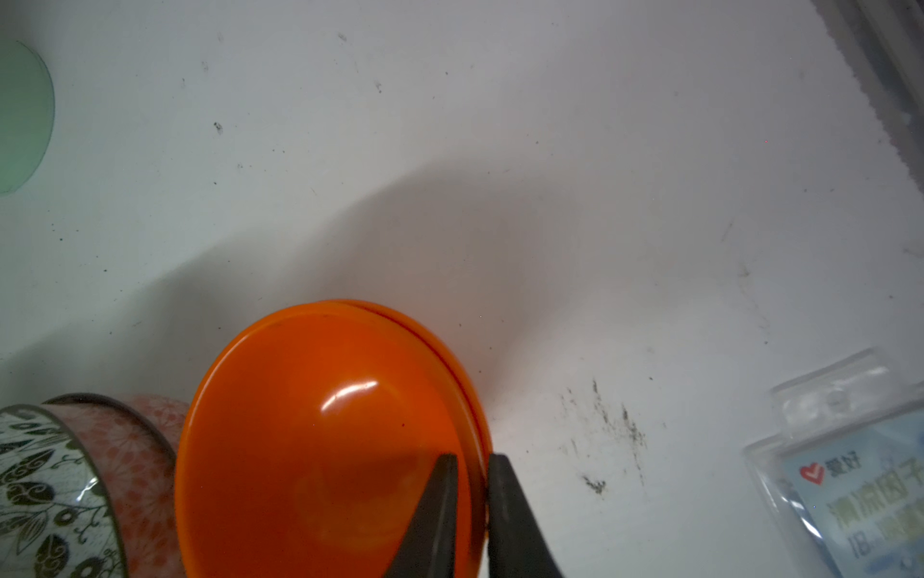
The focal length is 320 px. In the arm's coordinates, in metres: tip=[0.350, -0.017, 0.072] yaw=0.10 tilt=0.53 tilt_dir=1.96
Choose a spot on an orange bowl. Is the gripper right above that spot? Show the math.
Orange bowl: at (335, 400)
Where the gripper would land: (466, 472)
Error right in the image ≈ -0.060 m
Error up in the image ≈ 0.008 m
Image right, in the arm's axes = (cos(yaw), sin(yaw)) = (cos(0.10), sin(0.10)) = (0.995, 0.100)
Image up, in the arm's axes = (-sin(yaw), cos(yaw)) = (-0.100, 0.995)
Move = error right × image right + error up × image up = -0.060 × (0.995, 0.100) + 0.008 × (-0.100, 0.995) = (-0.060, 0.002) m
Goal = tip + move = (0.350, -0.017) + (-0.060, 0.002) = (0.290, -0.015) m
Distance to move = √((-0.060)² + 0.002²) = 0.060 m
Lined up (within 0.02 m)? 0.060 ≥ 0.02, so no
